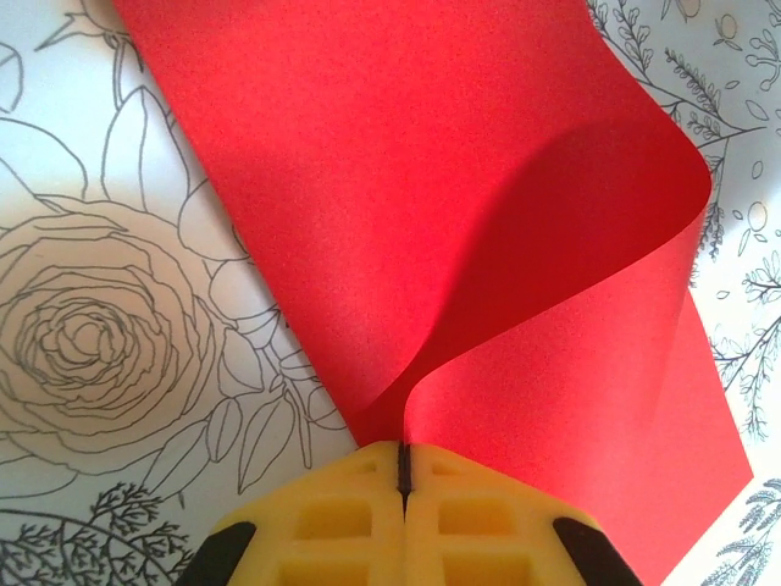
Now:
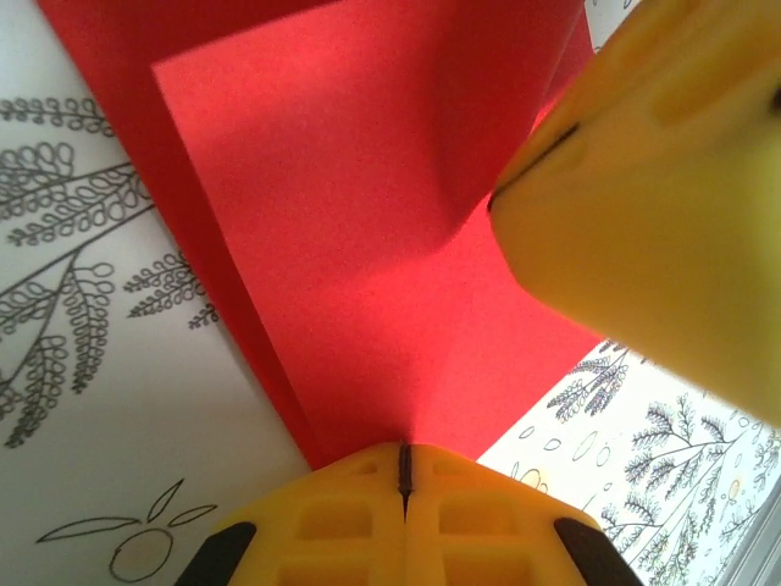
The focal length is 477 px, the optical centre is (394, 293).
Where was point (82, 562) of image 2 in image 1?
out of view
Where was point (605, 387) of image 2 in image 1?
[753, 564]
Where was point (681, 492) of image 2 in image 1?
out of view
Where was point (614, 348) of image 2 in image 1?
[757, 527]
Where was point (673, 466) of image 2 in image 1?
out of view
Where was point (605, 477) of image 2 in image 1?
out of view
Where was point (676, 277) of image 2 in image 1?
out of view
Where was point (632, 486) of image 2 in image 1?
out of view
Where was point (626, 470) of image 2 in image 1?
out of view
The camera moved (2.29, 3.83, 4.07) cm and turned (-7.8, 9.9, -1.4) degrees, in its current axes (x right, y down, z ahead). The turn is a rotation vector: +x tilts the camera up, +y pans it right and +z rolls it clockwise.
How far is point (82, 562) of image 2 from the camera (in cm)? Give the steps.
In image 1: out of view, so can't triangulate
Estimated depth ≈ 6.6 cm
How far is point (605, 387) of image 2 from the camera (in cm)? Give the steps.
In image 1: (753, 564)
Lens distortion: small
Without the rotation = (753, 564) rotated by (7.8, -9.9, 1.4) degrees = (616, 469)
Shift in y = 469 − 387 = 82 px
Pixels from centre = 469 − 293 = 176 px
Depth = (focal length × move down − pixels from centre × move ahead) / shift = (477 × 3.83 − 176 × 4.07) / 82 = (1826.91 − 716.32) / 82 = 1110.59 / 82 = 13.5 cm
